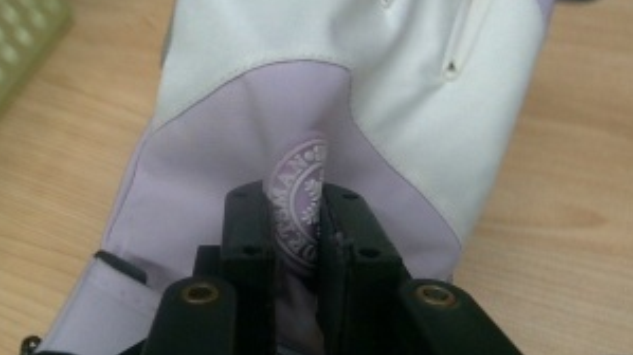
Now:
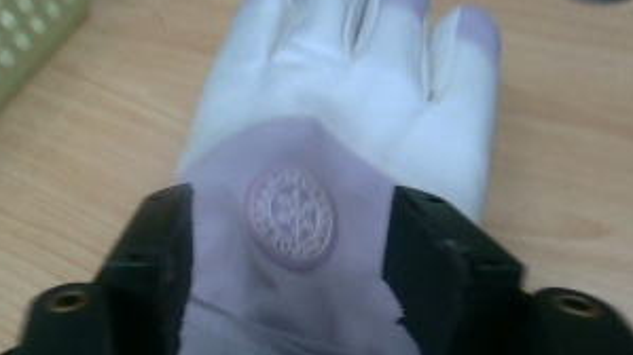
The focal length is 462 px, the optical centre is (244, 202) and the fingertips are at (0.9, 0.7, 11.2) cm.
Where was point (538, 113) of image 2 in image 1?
[530, 110]
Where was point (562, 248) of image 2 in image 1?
[564, 237]
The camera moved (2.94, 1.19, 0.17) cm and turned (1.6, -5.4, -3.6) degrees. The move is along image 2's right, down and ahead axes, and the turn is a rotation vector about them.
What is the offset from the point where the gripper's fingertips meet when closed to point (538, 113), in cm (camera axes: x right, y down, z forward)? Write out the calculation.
Same point in image 1: (530, 110)
Lens distortion: small
Without the rotation = (530, 110) rotated by (-1.6, 5.4, 3.6) degrees = (598, 138)
Disparity in x = 598 - 538 = 60 px
Pixels from centre = 598 - 244 = 354 px
Depth = (focal length · move right - pixels from centre · move ahead) / disparity = (462 · 2.94 - 354 · 0.17) / 60 = (1358.28 - 60.18) / 60 = 1298.1 / 60 = 21.6 cm
Right of the camera ≈ 13.9 cm
Down from the camera ≈ -4.2 cm
From the fingertips = (right, down, depth) - fingertips = (13.9, -4.2, 21.6) - (0.9, 0.7, 11.2) = (13.0, -4.9, 10.4) cm
Is that point where the fingertips would close? no
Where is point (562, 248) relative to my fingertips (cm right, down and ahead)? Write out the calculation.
Same point in image 1: (564, 237)
Lens distortion: small
Without the rotation = (564, 237) rotated by (-1.6, 5.4, 3.6) degrees = (631, 276)
Disparity in x = 631 - 562 = 69 px
Pixels from centre = 631 - 244 = 387 px
Depth = (focal length · move right - pixels from centre · move ahead) / disparity = (462 · 2.94 - 387 · 0.17) / 69 = (1358.28 - 65.79) / 69 = 1292.49 / 69 = 18.7 cm
Right of the camera = (x - centre x) · depth / focal length = (562 - 244) · 18.7 / 462 = 12.9 cm
Down from the camera = (y - centre y) · depth / focal length = (248 - 202) · 18.7 / 462 = 1.9 cm
From the fingertips = (right, down, depth) - fingertips = (12.9, 1.9, 18.7) - (0.9, 0.7, 11.2) = (12.0, 1.2, 7.5) cm
Is that point where the fingertips would close? no
